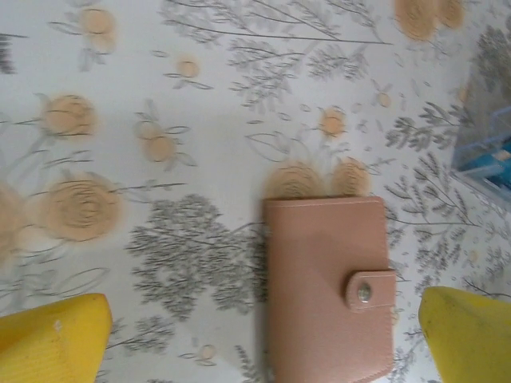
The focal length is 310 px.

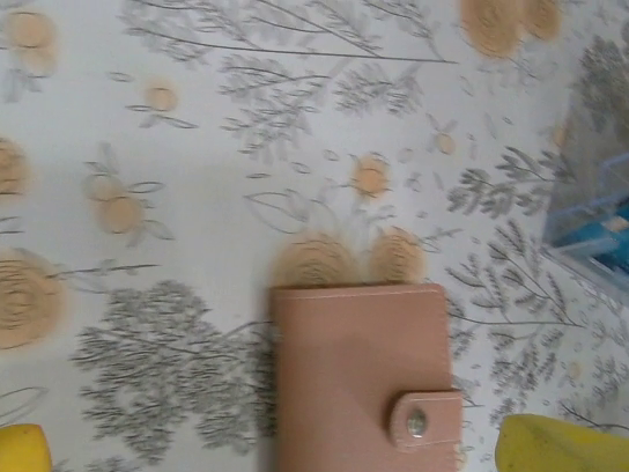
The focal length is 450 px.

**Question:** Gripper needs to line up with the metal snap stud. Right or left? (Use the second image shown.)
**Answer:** right

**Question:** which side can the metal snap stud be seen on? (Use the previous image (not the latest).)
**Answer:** right

